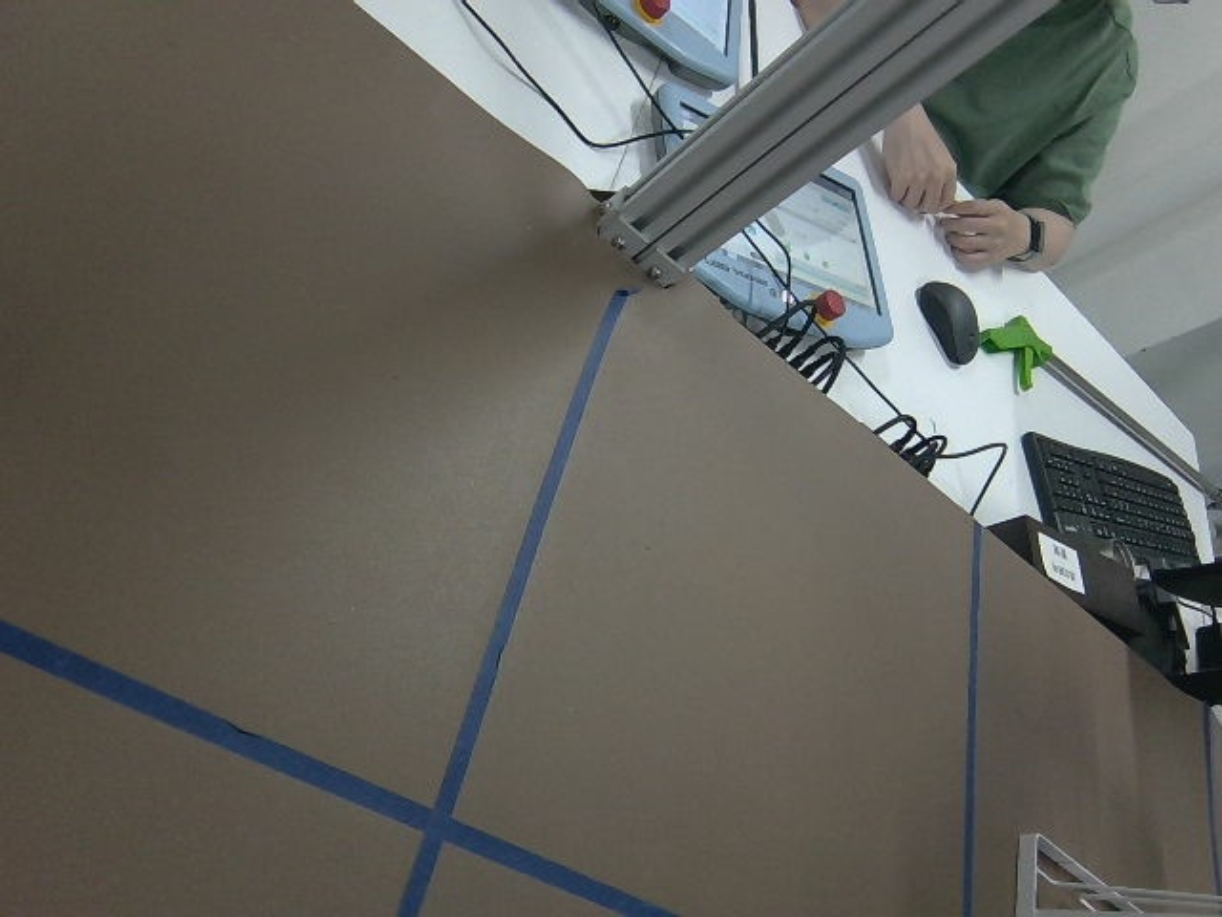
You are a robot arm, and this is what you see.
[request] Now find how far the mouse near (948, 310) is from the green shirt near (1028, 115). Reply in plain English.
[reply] distance from the green shirt near (1028, 115) to the mouse near (948, 310) is roughly 0.446 metres
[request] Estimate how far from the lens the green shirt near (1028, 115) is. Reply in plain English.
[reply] The green shirt near (1028, 115) has a depth from the camera of 1.284 metres.
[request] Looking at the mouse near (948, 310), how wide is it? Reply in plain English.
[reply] Edge to edge, the mouse near (948, 310) spans 0.060 metres.
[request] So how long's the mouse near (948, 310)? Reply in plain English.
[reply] At full length, the mouse near (948, 310) measures close to 0.102 metres.
